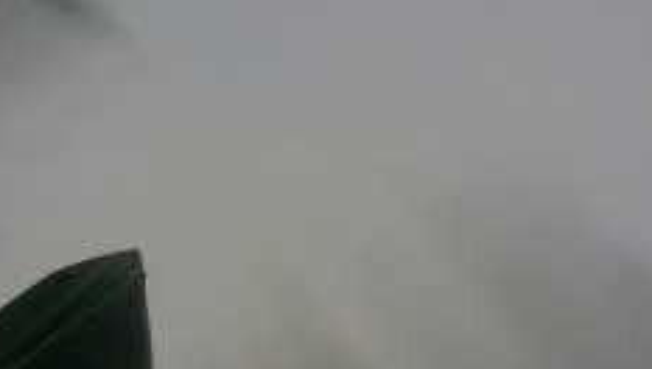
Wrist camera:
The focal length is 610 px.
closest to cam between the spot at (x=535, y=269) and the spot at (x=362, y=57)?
Pretty sure it's the spot at (x=535, y=269).
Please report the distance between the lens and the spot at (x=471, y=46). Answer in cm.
23.9 centimeters or so.
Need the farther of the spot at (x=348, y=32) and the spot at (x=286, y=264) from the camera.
It would be the spot at (x=348, y=32).
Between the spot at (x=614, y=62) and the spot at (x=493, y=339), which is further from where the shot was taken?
The spot at (x=614, y=62), I'd say.
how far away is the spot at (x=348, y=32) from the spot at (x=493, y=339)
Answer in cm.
roughly 15.3 centimeters
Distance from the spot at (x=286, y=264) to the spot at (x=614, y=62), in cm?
Roughly 13.8 centimeters in a straight line.
